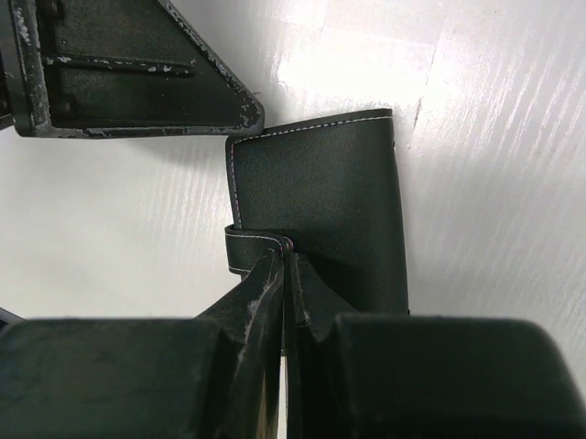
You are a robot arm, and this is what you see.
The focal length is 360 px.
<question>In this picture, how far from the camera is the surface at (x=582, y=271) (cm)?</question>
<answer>Approximately 14.1 cm.</answer>
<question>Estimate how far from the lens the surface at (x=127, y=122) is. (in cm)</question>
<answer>12.9 cm from the camera.</answer>
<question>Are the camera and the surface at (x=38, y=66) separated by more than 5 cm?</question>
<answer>yes</answer>
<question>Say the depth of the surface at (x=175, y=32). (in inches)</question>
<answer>Depth: 5.1 in.</answer>
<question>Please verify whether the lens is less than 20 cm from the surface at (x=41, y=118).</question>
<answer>yes</answer>
